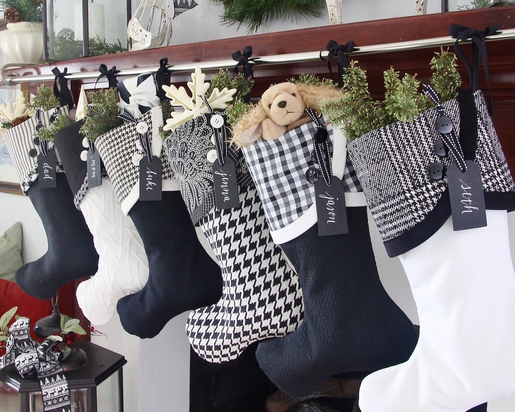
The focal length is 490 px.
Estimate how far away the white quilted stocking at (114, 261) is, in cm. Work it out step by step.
Endpoints: (104, 178), (98, 326)
Physical size ~ 34.3 cm
Apparent size = sqrt((104 - 98)**2 + (326 - 178)**2) = 148 px
Distance = focal length * physical size / apparent size = 490 * 34.3 / 148 = 113.6 cm
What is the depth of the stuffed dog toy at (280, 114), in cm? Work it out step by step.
Endpoints: (233, 143), (334, 86)
Physical size ~ 17.3 cm
Apparent size = sqrt((334 - 233)**2 + (143 - 86)**2) = 116 px
Distance = focal length * physical size / apparent size = 490 * 17.3 / 116 = 73.1 cm
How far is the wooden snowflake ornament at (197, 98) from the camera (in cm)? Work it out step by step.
Endpoints: (166, 120), (236, 90)
Physical size ~ 13.5 cm
Apparent size = sqrt((236 - 166)**2 + (120 - 90)**2) = 76 px
Distance = focal length * physical size / apparent size = 490 * 13.5 / 76 = 87.0 cm
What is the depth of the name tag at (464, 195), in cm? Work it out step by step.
Endpoints: (466, 160), (474, 228)
Physical size ~ 8.8 cm
Apparent size = sqrt((474 - 466)**2 + (228 - 160)**2) = 68 px
Distance = focal length * physical size / apparent size = 490 * 8.8 / 68 = 63.4 cm
